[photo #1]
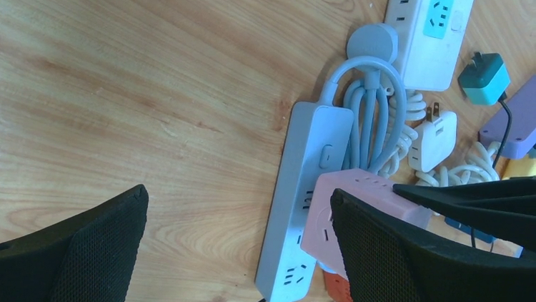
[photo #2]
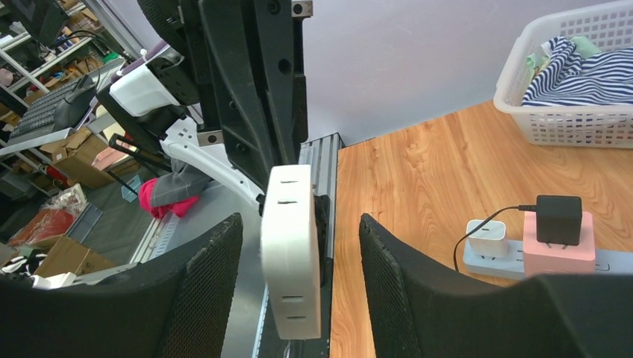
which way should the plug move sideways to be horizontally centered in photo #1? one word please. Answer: left
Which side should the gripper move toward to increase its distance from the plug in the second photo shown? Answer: left
